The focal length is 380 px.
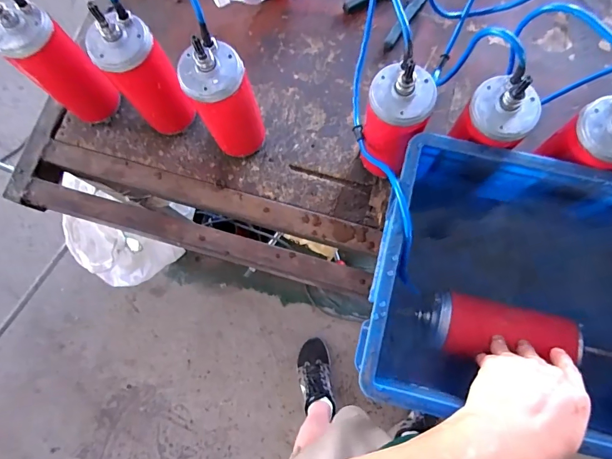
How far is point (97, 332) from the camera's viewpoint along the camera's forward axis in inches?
52.02

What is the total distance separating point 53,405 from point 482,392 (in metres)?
1.398

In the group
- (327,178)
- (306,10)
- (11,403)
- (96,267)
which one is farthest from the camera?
(11,403)

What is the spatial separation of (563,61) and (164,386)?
4.421 feet

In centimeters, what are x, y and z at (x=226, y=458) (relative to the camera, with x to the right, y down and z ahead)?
(-25.3, 73.3, 121.7)

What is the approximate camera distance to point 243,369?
127.2cm

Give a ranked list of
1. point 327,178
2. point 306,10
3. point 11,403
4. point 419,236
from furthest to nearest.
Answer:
point 11,403 → point 306,10 → point 327,178 → point 419,236

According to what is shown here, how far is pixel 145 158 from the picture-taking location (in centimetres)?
61.1

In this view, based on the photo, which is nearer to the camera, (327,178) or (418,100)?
(418,100)

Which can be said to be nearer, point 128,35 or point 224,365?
point 128,35

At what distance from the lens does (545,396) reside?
32.0 cm

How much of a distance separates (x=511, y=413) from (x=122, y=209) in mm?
550

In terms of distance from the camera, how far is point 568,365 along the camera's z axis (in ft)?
1.226

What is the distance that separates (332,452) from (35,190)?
587mm

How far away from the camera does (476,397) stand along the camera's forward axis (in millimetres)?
337

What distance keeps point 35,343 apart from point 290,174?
3.885 feet

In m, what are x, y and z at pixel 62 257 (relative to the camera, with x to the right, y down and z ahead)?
(-0.786, 0.092, 1.269)

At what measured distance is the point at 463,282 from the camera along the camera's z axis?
0.519 meters

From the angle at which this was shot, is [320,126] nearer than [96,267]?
Yes

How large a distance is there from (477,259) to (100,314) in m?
1.269

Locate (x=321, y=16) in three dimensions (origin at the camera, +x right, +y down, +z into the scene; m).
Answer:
(0.027, -0.353, 0.651)

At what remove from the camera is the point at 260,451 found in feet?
4.010

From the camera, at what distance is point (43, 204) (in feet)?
2.017
